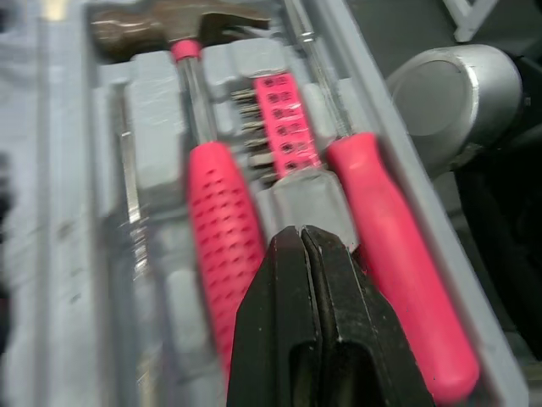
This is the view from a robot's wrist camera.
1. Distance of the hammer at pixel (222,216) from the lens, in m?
0.101 m
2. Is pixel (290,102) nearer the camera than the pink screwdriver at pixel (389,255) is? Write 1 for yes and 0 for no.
0
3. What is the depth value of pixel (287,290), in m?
0.066 m
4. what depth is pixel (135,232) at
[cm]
10.2 cm
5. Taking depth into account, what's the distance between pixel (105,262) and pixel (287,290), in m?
0.066 m
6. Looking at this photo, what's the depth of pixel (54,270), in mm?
100 mm
